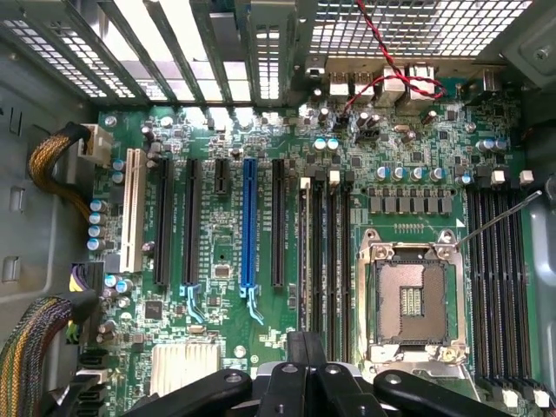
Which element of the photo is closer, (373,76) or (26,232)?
(26,232)

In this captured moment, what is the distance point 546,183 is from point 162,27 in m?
0.26

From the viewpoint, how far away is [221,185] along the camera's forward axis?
0.24 m

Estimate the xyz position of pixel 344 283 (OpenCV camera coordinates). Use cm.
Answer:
(4.7, 5.0, 24.0)

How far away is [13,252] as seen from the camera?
0.602ft

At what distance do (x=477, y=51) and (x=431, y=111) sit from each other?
4.5 centimetres

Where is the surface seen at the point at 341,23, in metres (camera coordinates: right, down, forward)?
(0.037, -0.107, 0.192)

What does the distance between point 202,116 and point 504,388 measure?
0.923 ft

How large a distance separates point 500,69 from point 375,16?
115 millimetres

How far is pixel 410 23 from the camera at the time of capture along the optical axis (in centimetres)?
19.0

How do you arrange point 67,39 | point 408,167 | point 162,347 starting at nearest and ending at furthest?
1. point 67,39
2. point 162,347
3. point 408,167

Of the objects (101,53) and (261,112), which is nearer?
(101,53)

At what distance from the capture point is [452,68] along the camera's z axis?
236 millimetres

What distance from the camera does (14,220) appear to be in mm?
184

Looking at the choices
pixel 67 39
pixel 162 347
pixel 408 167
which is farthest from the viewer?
pixel 408 167

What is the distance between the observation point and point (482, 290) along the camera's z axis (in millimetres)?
242

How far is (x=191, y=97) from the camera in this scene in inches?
9.76

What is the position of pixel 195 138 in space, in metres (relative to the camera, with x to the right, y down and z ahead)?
(-0.062, -0.055, 0.255)

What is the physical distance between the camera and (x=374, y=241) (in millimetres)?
247

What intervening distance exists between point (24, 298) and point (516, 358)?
31.9cm

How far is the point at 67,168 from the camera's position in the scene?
0.756ft

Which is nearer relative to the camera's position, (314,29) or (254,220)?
(314,29)

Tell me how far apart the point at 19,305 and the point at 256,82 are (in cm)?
19.1
